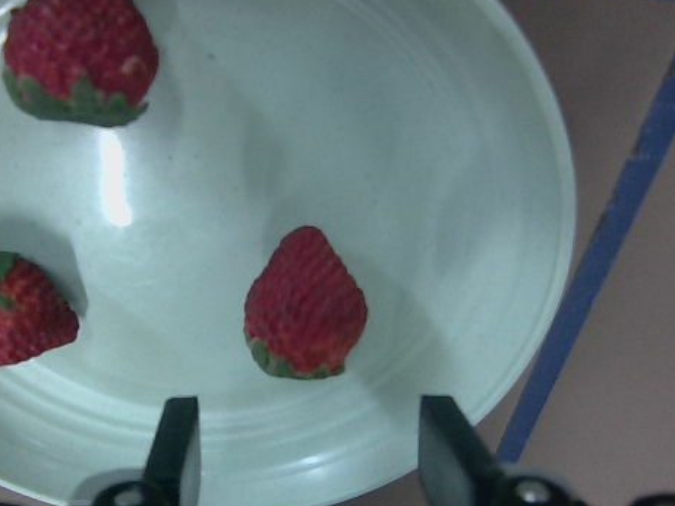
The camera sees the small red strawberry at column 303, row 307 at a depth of 18cm.
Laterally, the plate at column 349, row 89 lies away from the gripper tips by 1cm to the right.
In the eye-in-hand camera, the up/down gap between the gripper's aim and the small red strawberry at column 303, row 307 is 2cm up.
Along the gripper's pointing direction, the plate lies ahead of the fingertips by 2cm.
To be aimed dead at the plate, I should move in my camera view up.
